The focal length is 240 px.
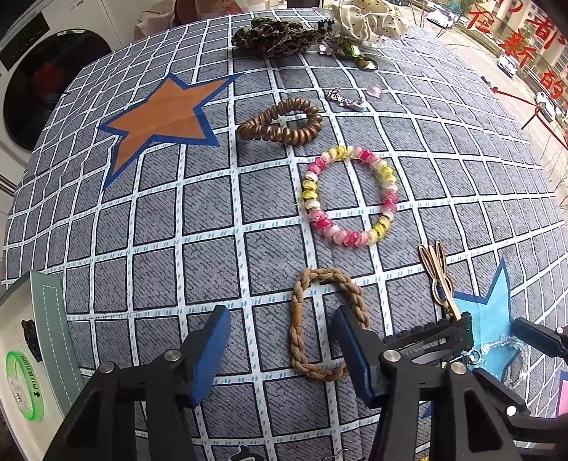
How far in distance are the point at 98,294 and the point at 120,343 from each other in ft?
0.131

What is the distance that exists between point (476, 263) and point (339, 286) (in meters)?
0.113

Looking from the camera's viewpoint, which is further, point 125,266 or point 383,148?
point 383,148

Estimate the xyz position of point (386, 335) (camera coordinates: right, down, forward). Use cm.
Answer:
(6.0, 6.0, 11.7)

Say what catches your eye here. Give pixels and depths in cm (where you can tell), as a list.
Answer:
- tan braided hair tie (299, 320)
- green wristband (20, 385)
- pink-yellow spiral tie (350, 197)
- washing machine (32, 84)
- brown spiral tie (283, 122)
- checked tablecloth (211, 225): 14.1 cm

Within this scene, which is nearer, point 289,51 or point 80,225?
point 80,225

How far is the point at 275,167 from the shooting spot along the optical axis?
0.154 meters

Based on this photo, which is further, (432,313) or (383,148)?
(383,148)

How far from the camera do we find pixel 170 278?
0.424 ft

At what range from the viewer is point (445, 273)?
128 millimetres

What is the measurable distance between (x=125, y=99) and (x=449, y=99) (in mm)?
386

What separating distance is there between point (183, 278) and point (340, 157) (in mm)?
129

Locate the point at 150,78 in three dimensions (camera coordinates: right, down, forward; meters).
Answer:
(-0.163, -0.194, 0.211)

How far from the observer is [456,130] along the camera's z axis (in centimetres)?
17.7

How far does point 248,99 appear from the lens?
0.601ft

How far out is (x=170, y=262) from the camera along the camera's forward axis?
0.132 meters

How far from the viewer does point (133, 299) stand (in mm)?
124

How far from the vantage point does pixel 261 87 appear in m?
0.189
